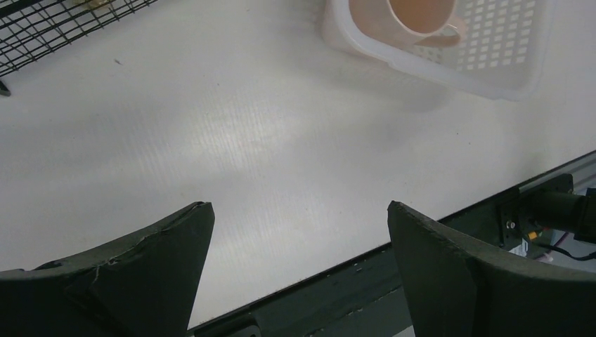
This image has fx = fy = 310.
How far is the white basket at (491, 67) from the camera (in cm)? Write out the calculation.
True size ≈ 21.9 cm
Opposite edges: (345, 50), (545, 50)
Apparent size = 545 − 345 = 200 px
Depth = focal length × true size / apparent size = 310 × 21.9 / 200 = 33.9 cm
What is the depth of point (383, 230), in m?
0.40
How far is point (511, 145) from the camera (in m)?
0.48
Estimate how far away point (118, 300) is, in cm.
7.4
